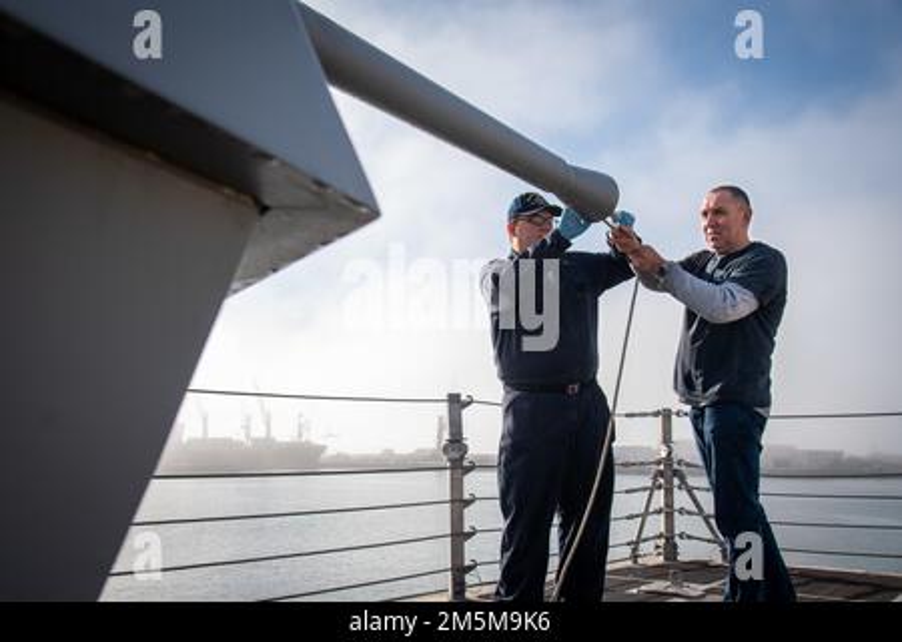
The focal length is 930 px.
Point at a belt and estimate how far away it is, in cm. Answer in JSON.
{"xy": [550, 388], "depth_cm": 360.1}
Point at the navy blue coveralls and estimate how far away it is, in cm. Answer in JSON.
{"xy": [554, 424], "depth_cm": 353.5}
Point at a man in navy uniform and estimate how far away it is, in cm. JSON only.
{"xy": [728, 370], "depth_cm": 342.3}
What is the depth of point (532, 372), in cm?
360.8
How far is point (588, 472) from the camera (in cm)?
363.3
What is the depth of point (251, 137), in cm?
181.0
